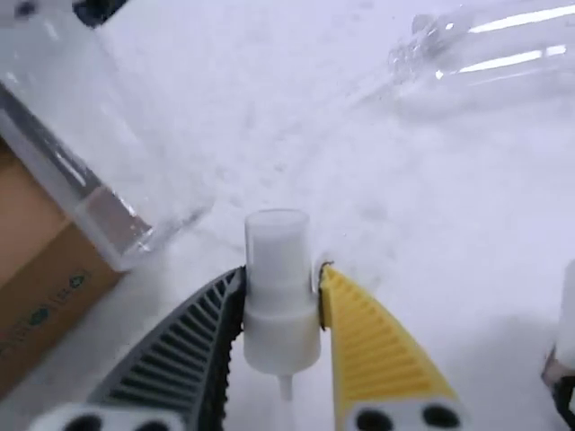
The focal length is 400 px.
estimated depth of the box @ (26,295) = 18.0 cm
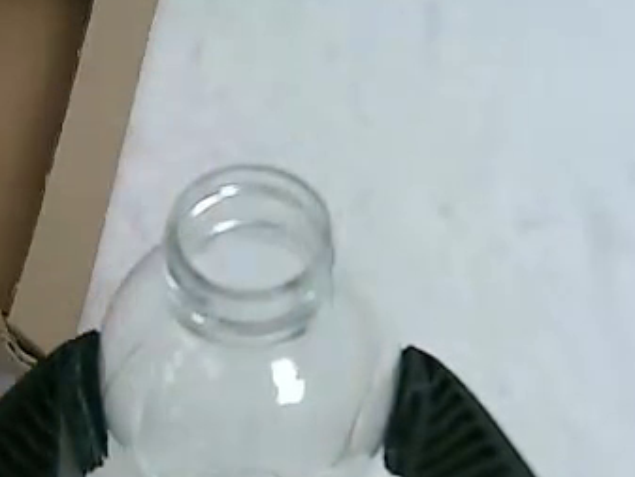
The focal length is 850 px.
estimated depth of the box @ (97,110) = 24.2 cm
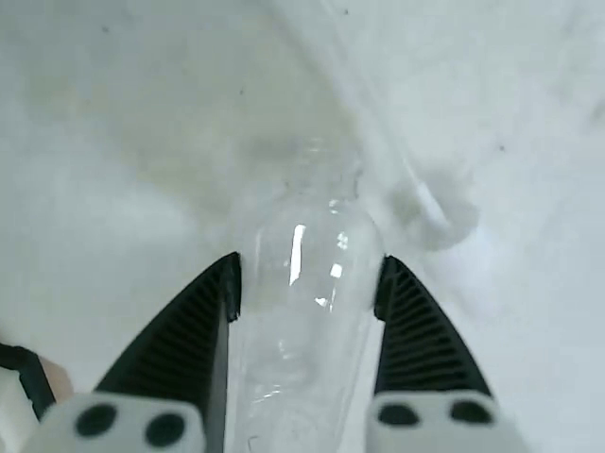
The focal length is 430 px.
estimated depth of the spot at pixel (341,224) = 13.9 cm
